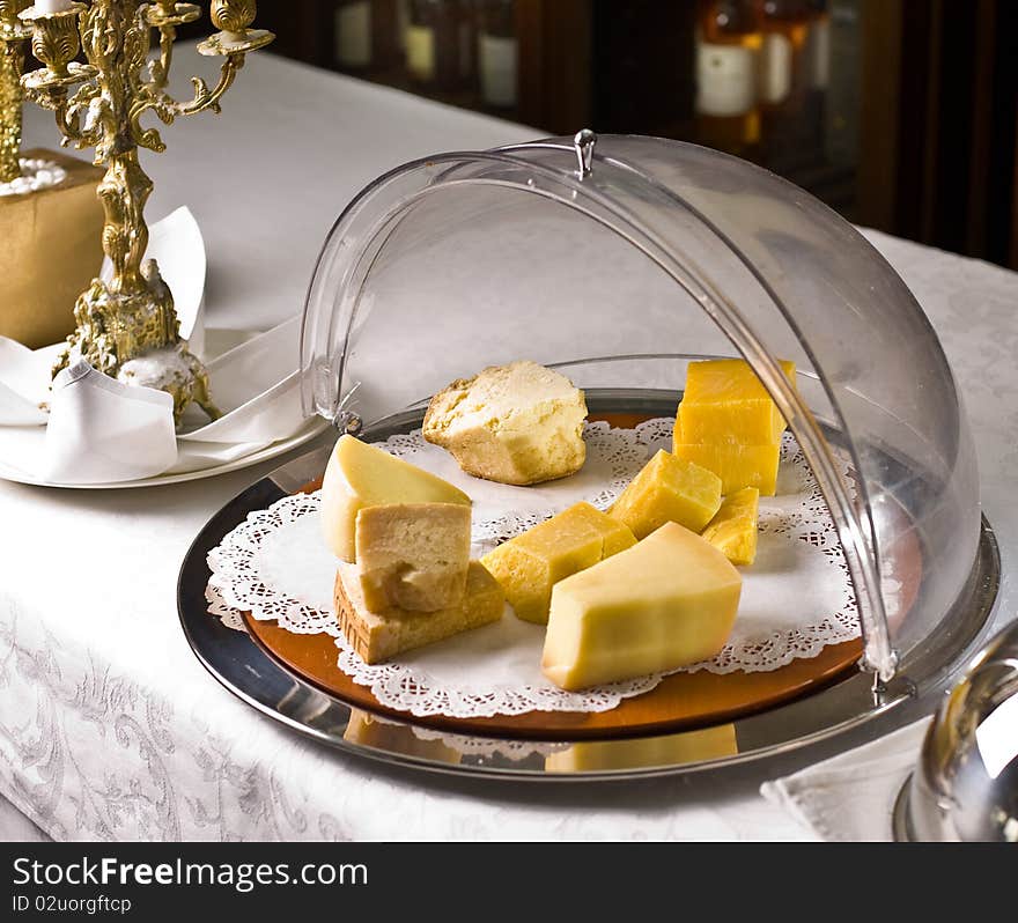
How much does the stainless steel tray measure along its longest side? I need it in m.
0.41 m
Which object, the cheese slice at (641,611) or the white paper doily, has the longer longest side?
the white paper doily
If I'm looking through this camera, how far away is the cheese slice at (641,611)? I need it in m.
1.23 m
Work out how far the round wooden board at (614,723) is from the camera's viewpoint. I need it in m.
1.22 m
